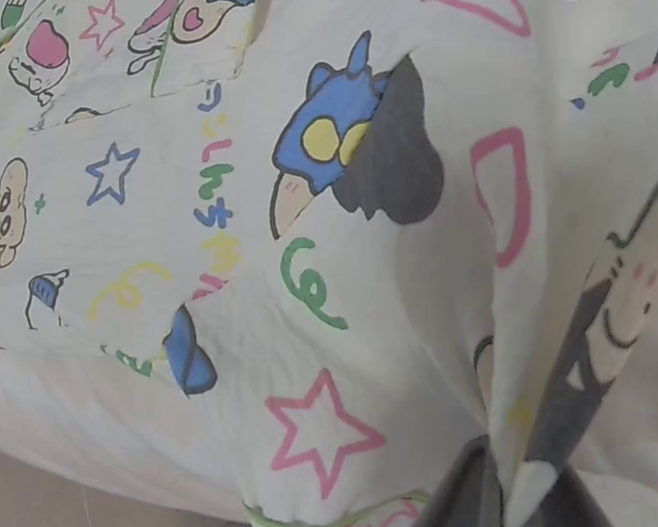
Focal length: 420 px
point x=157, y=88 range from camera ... 12.8 cm.
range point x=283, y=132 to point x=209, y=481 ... 10.5 cm.
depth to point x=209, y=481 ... 13.2 cm.
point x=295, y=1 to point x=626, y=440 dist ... 14.8 cm.
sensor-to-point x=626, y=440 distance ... 7.5 cm.
